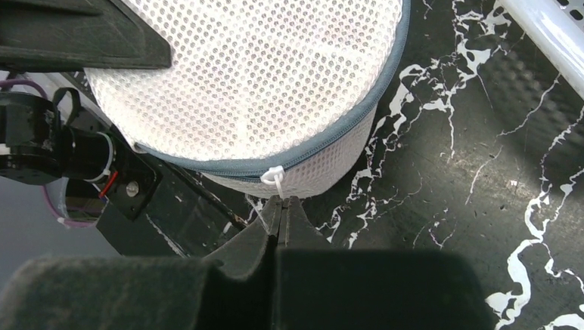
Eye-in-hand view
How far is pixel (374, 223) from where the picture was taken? 11.2 inches
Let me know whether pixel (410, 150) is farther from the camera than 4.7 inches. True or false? true
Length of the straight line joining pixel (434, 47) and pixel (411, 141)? 3.4 inches
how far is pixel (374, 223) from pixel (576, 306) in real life 5.8 inches
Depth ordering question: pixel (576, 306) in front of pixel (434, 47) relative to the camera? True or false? true
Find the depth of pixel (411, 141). 11.1 inches
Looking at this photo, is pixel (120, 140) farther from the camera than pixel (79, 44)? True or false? true
